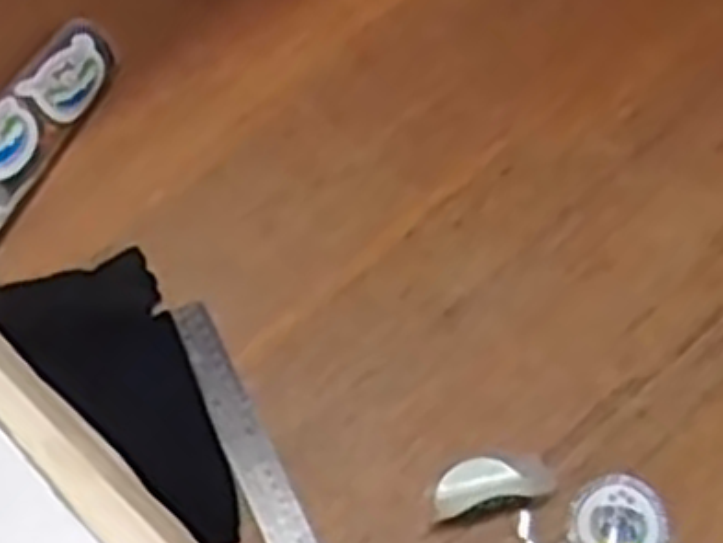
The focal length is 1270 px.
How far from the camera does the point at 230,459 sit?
77.9cm

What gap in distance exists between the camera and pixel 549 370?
32.41 inches

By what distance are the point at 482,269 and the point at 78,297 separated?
0.267 meters

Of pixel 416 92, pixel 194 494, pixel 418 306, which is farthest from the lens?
pixel 416 92

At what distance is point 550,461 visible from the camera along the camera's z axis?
79.0 cm

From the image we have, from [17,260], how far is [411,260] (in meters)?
0.269

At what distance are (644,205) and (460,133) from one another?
0.458 feet

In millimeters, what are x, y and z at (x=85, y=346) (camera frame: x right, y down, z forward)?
(-170, 47, 776)

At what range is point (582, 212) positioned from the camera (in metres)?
0.879

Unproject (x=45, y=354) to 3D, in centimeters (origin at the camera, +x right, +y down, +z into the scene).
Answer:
(-19.2, 5.0, 76.1)

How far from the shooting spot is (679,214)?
875mm

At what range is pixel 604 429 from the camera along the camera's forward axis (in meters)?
0.799

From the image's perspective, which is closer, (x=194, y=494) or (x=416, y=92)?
(x=194, y=494)

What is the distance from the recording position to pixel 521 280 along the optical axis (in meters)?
0.856

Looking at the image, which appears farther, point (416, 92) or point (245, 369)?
point (416, 92)

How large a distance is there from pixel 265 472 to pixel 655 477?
0.243 meters

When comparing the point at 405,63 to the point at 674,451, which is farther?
the point at 405,63

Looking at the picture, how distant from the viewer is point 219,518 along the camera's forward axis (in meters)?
0.754

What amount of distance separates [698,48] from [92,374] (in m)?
0.499

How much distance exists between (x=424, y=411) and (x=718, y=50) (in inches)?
14.26

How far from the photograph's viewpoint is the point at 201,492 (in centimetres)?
75.8

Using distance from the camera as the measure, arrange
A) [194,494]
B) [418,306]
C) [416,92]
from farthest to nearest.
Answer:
[416,92]
[418,306]
[194,494]

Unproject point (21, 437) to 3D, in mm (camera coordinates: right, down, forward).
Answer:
(-164, 80, 601)
